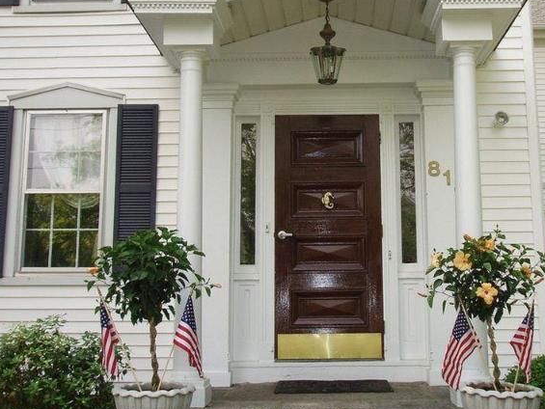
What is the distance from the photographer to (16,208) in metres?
5.28

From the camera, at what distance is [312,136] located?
5189 millimetres

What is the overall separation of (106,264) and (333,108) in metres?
2.55

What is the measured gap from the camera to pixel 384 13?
4740mm

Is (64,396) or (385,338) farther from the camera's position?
(385,338)

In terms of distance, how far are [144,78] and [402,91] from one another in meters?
2.27

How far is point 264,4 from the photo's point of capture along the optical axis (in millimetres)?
4613

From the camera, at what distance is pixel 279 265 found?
5031 millimetres

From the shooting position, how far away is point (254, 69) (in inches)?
200

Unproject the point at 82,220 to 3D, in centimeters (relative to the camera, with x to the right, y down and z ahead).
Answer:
(-165, 14, 527)

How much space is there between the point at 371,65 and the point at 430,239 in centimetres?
157

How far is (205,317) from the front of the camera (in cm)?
488

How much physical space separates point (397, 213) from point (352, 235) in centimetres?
44

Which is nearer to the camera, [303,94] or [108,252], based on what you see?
[108,252]

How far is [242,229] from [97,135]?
1.53 meters

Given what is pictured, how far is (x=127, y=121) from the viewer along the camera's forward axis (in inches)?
205

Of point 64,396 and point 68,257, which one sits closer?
point 64,396

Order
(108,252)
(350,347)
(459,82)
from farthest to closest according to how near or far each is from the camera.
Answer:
(350,347), (459,82), (108,252)

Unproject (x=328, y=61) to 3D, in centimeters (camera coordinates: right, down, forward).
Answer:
(43, -111, 454)

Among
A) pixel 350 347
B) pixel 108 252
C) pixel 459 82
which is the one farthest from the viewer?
pixel 350 347

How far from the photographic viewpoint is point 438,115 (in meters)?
4.95

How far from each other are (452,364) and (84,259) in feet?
10.6

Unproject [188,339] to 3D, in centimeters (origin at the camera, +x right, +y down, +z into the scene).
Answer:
(-51, 83, 368)
